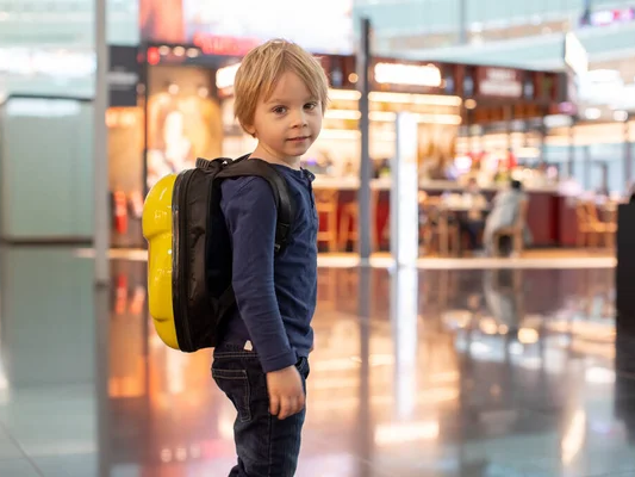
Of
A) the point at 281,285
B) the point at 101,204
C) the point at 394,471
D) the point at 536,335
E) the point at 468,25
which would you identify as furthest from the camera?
the point at 468,25

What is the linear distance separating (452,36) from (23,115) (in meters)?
18.2

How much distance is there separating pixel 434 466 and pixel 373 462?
0.57 feet

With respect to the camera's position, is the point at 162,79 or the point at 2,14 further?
the point at 2,14

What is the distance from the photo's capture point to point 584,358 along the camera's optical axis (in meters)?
4.79

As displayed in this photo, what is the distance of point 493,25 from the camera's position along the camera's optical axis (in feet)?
102

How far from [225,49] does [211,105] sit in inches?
46.9

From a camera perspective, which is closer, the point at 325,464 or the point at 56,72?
the point at 325,464

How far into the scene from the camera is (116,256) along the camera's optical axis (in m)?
13.9

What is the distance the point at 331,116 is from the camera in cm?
1825

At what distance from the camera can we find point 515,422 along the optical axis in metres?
3.35

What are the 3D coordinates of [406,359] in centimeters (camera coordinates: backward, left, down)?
(-470, -43, 58)

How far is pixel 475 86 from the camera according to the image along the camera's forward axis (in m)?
17.2

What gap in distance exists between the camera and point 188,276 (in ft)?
5.23

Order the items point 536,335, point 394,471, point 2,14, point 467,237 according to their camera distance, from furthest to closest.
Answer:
point 2,14 → point 467,237 → point 536,335 → point 394,471

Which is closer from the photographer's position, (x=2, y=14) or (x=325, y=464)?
(x=325, y=464)

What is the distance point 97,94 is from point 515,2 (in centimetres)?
2592

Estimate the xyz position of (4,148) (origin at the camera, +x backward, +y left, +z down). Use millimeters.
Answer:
(-18313, 5924, -1700)

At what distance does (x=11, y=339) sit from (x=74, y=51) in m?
15.4

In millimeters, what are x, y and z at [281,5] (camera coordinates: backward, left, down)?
(-19964, 735, -4789)

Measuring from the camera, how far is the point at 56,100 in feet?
60.8

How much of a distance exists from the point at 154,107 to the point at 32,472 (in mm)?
14186

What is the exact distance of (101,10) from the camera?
8.12 m
